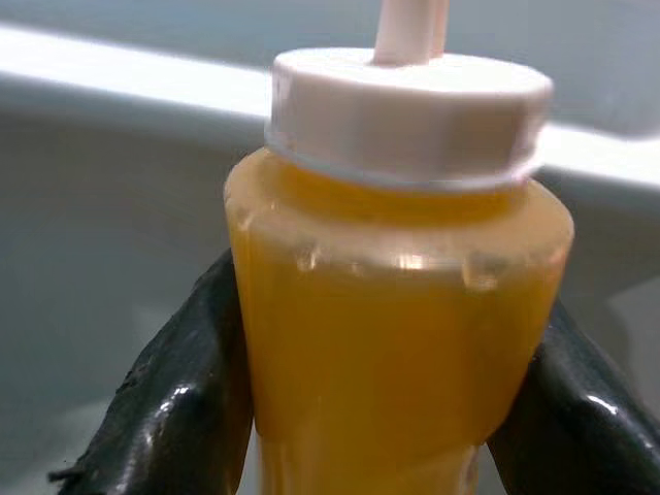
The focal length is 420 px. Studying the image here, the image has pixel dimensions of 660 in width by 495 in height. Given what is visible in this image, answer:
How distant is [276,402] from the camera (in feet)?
0.21

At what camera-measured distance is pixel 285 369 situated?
0.06 m

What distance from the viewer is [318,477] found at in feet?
0.22

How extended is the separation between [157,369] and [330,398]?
0.081ft

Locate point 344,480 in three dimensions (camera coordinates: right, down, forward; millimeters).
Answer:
(3, 37, 64)

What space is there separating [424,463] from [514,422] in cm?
1.5

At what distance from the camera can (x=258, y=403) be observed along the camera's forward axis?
0.07 m

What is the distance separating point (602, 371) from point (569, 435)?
0.01 meters

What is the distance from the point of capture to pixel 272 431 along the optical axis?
0.07m

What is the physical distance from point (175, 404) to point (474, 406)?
0.04 meters

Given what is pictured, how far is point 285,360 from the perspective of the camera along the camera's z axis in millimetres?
61

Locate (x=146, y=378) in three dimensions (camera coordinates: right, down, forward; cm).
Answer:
(-2.5, 1.9, 5.7)

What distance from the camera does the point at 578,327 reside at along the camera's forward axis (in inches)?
2.55

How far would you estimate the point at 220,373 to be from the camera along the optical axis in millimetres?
59

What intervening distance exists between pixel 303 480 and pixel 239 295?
1.28 inches

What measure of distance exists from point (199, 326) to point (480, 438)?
47 millimetres

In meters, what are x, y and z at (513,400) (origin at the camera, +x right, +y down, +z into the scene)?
(0.028, 0.024, 0.063)

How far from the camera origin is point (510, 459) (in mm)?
64
